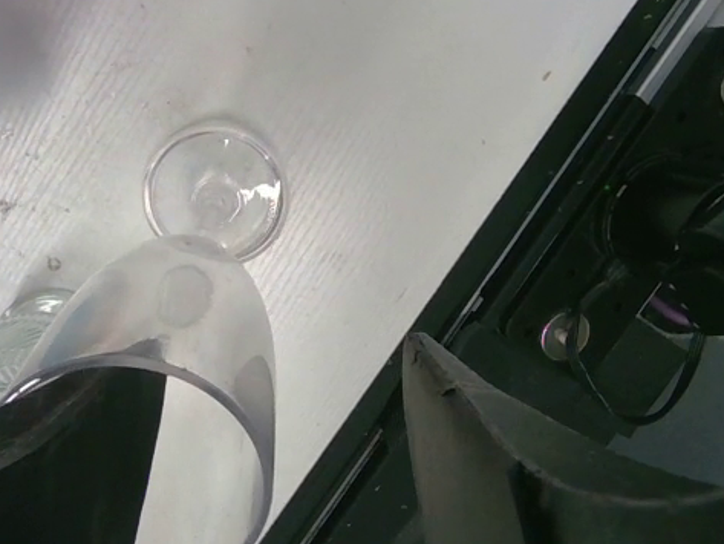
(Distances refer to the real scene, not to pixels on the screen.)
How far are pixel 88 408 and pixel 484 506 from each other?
0.190ft

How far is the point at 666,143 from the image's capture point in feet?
1.21

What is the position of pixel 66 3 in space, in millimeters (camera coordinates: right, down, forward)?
(-127, -115, 273)

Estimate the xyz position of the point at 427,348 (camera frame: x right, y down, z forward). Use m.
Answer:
(0.013, 0.015, 0.132)

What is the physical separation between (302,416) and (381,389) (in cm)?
4.7

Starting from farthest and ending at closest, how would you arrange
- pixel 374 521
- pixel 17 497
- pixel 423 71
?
pixel 374 521, pixel 423 71, pixel 17 497

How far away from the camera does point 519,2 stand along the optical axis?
12.96 inches

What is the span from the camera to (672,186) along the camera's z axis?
1.098ft

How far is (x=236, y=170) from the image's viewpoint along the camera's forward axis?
314 millimetres

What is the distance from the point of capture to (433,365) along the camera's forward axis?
119 mm

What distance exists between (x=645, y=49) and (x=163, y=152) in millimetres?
253

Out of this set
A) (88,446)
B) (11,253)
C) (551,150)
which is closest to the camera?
(88,446)

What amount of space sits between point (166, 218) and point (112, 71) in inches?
2.78

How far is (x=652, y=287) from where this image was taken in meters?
0.40

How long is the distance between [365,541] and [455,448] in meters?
0.33

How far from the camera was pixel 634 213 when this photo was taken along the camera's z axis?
1.141 feet

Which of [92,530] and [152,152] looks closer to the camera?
[92,530]

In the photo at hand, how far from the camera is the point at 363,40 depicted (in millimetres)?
313

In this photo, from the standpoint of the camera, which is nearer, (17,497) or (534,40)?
(17,497)

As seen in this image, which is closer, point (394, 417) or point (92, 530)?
point (92, 530)

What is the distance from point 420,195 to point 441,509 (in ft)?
0.82

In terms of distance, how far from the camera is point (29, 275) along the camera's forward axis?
0.990ft

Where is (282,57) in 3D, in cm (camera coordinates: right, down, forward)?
(-3.7, -10.0, 30.5)
